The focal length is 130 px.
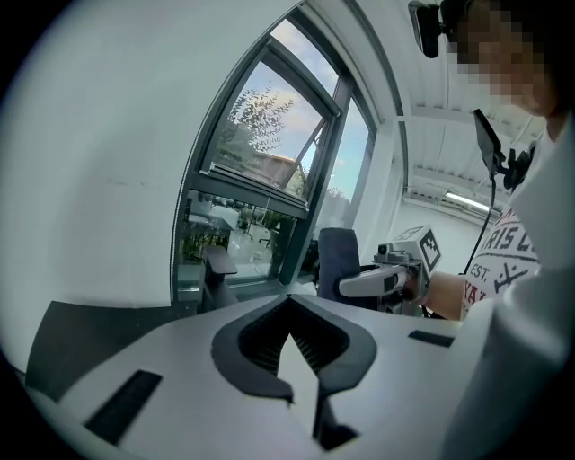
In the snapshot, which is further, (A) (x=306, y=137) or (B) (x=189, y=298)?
(A) (x=306, y=137)

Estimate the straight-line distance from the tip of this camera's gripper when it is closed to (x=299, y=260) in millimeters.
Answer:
933

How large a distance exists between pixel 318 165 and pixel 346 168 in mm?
662

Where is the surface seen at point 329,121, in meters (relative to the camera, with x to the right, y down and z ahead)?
(0.325, -0.843, 0.882)

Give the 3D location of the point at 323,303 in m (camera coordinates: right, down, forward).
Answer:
(0.026, 0.054, 0.090)

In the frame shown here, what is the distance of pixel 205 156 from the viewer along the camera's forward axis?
0.445 metres

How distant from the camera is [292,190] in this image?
906 millimetres

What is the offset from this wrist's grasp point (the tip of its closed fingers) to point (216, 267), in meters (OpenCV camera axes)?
(-0.125, 0.010, 0.092)

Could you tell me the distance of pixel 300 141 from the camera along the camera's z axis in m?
0.828

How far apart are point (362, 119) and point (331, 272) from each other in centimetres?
210.4

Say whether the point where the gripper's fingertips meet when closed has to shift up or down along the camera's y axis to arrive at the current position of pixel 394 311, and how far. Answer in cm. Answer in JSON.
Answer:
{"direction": "down", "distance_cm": 7.4}

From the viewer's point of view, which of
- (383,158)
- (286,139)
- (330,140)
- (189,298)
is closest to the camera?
(189,298)

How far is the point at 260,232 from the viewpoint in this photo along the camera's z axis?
2.903 ft

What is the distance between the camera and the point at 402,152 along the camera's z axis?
1.854 m

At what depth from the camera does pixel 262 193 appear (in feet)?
2.218

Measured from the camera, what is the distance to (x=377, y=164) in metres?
1.416

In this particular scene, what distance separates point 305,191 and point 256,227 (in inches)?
17.09

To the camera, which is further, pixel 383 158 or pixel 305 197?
pixel 383 158

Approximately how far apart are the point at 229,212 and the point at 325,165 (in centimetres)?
73.2

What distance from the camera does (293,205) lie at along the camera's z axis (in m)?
0.853

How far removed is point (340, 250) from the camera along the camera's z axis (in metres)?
0.176

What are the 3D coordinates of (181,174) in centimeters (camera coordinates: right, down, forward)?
(-22.0, -11.1, 22.6)

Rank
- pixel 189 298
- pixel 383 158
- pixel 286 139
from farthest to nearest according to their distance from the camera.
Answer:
pixel 383 158 > pixel 286 139 > pixel 189 298

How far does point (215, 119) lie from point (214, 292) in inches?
23.60

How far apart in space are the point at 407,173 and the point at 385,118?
1.917 meters

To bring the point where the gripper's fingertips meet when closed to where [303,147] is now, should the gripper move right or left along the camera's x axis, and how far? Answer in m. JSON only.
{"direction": "right", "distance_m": 0.098}

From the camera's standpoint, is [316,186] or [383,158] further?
[383,158]
